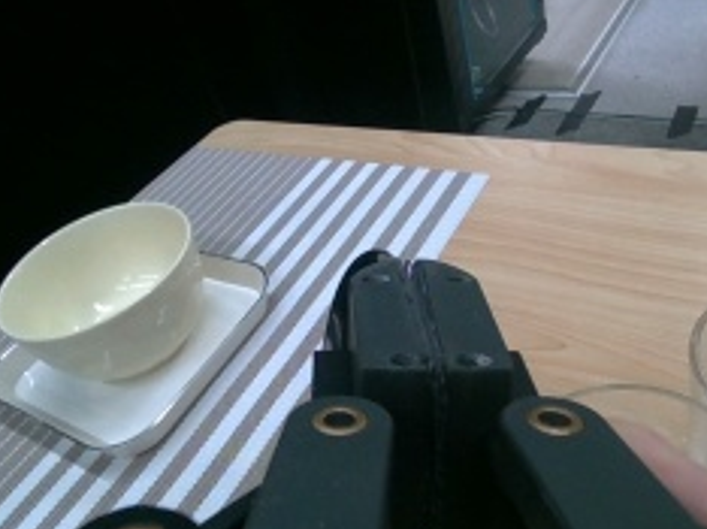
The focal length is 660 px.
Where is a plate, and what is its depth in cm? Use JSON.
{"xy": [119, 415], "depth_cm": 37.9}
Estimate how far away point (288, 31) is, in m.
1.479
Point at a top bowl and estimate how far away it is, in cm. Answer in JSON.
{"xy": [101, 297], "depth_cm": 43.8}
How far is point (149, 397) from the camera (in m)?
0.384
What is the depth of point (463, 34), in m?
1.557
